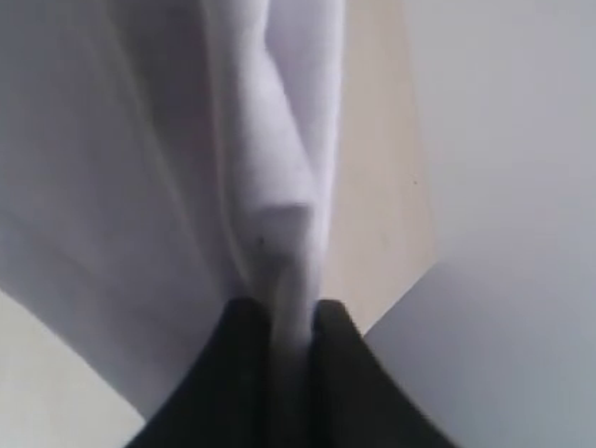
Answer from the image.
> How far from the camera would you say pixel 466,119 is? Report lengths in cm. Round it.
66 cm.
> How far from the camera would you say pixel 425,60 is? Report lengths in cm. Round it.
65 cm.
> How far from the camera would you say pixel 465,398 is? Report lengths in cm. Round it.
86 cm.
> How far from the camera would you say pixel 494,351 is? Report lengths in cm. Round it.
79 cm.
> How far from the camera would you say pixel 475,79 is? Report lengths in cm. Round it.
63 cm.
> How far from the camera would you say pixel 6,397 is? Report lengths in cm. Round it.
42 cm.
